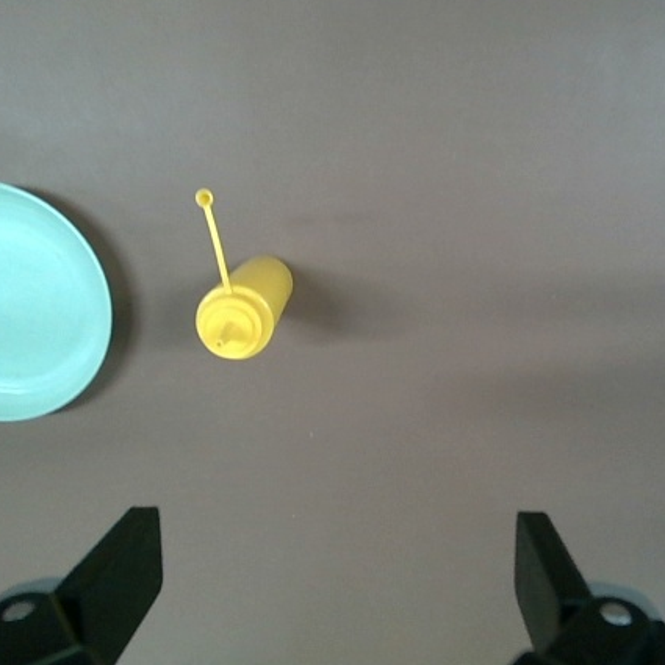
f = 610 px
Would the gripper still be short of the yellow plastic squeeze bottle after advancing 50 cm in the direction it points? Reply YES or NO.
NO
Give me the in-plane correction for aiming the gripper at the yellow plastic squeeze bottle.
7.4 cm to the left, 3.1 cm up
